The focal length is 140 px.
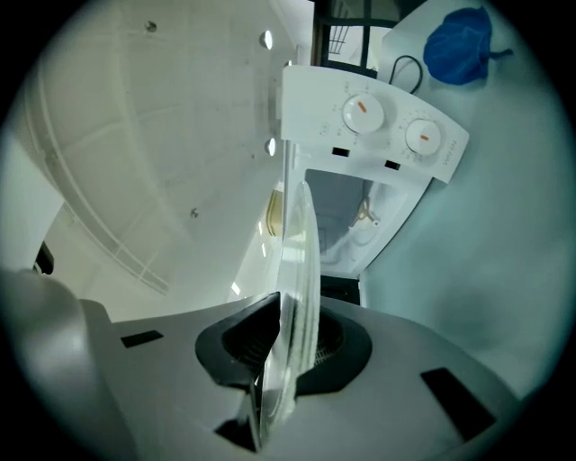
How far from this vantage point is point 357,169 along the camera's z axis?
0.558 ft

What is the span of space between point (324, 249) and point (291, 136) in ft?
1.29

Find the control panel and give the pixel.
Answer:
(377, 122)

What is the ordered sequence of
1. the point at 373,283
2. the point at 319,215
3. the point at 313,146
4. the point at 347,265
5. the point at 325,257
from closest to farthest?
the point at 313,146
the point at 373,283
the point at 347,265
the point at 325,257
the point at 319,215

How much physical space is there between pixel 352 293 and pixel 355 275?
0.05m

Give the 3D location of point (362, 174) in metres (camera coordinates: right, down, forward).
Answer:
(0.105, -0.075, 0.173)

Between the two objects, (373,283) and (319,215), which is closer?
(373,283)

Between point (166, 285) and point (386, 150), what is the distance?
10.573 feet

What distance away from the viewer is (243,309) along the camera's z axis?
7.4 centimetres

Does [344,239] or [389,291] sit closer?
[389,291]

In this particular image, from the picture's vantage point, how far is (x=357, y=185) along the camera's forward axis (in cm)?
40.0

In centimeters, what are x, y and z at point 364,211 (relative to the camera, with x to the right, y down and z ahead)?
(20.8, -4.3, 34.5)

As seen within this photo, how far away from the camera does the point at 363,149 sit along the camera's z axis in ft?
0.43

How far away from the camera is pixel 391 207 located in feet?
0.73

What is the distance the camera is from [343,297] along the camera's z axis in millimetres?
344

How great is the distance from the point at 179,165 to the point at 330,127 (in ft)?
9.83

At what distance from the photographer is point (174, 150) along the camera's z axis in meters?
1.82

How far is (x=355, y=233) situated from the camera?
38.2 centimetres
